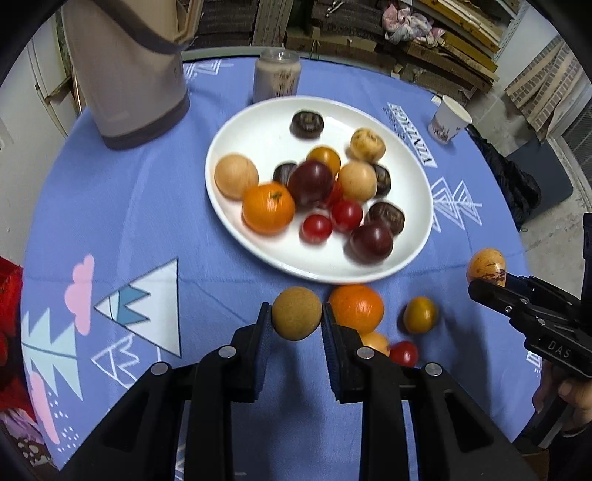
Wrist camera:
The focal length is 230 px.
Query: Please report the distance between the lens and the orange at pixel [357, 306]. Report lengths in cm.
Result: 16.5 cm.
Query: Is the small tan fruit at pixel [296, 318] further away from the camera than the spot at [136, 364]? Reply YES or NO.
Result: NO.
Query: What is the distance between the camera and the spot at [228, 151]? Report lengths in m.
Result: 0.227 m.
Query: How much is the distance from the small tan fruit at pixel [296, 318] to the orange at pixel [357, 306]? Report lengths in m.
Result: 0.073 m.
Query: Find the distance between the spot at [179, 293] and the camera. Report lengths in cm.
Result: 18.8 cm.
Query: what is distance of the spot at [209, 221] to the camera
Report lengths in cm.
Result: 21.7 cm.
